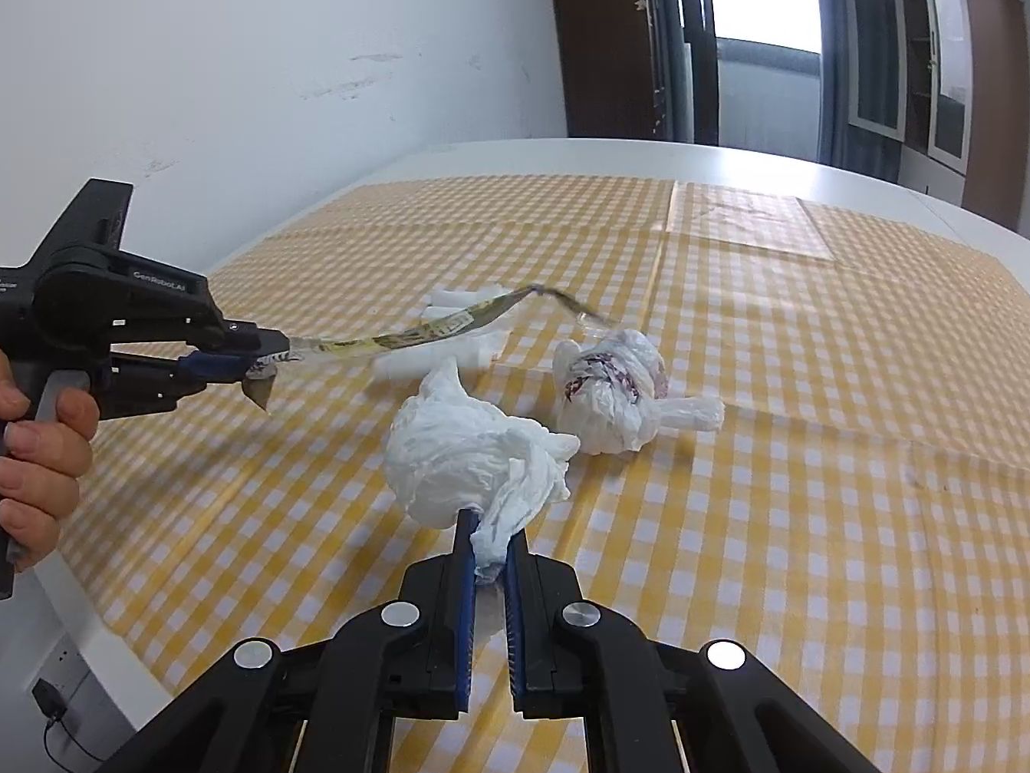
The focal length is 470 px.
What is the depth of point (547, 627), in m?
0.083
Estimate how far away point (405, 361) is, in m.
0.298
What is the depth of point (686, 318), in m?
0.326
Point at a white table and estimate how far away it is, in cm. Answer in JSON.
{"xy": [613, 151], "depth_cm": 79.1}
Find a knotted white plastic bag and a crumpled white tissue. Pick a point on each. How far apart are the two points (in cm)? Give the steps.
Knotted white plastic bag: pixel (616, 388), depth ≈ 21.1 cm
Crumpled white tissue: pixel (467, 463), depth ≈ 13.4 cm
Difference across the image ≈ 6.9 cm
Depth difference = 21.1 − 13.4 = 7.7 cm
Total distance = √(difference across the image² + depth difference²) = √(6.9² + 7.7²) = 10.3 cm
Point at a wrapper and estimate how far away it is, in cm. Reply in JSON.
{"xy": [428, 331], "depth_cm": 30.2}
